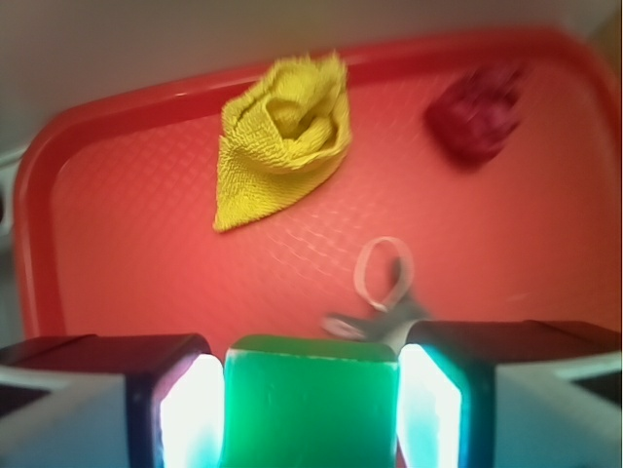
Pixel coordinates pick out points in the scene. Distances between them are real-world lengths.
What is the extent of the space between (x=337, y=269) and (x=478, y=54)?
0.167 meters

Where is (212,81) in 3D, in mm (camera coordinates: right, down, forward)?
(-51, -96, 194)

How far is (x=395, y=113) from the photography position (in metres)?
0.201

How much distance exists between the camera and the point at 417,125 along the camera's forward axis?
0.657 feet

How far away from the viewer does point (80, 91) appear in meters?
0.185

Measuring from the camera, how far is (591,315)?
191 millimetres

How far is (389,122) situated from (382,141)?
14mm

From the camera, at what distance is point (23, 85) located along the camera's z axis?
170 mm

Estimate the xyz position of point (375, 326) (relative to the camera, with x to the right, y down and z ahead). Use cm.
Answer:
(4.5, 4.9, 18.1)

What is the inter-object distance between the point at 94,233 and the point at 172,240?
5.1 cm

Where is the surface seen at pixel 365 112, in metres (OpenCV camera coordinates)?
(0.044, -0.080, 0.201)

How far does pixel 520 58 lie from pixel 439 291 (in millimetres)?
167

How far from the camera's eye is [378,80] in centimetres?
20.1

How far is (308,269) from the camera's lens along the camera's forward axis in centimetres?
19.4

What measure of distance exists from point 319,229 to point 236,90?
0.100m

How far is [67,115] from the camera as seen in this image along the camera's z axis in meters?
0.194

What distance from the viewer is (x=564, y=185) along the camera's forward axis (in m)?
0.197

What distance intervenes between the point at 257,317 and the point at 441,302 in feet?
0.366
